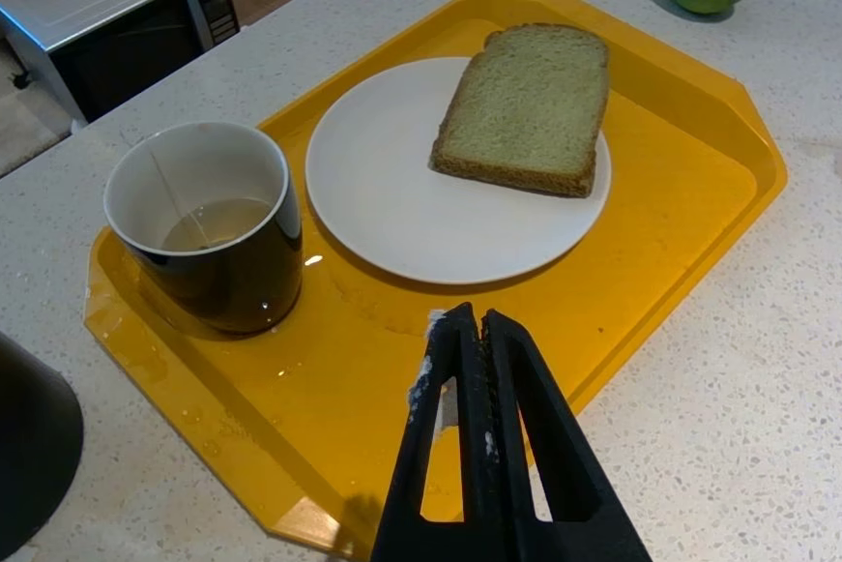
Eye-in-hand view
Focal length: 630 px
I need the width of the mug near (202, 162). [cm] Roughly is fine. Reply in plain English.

A grasp on the mug near (202, 162) requires a jaw opening of about 11 cm.

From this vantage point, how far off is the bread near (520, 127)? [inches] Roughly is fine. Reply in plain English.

The camera is separated from the bread near (520, 127) by 16 in.

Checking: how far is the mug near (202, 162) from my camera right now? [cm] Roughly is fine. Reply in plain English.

From the viewpoint of this photo, the mug near (202, 162) is 34 cm away.

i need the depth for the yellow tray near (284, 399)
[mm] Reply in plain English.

In camera coordinates, the yellow tray near (284, 399) has a depth of 356 mm.

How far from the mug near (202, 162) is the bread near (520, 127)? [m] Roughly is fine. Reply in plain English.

A string stretched from the bread near (520, 127) to the mug near (202, 162) would measure 0.20 m.

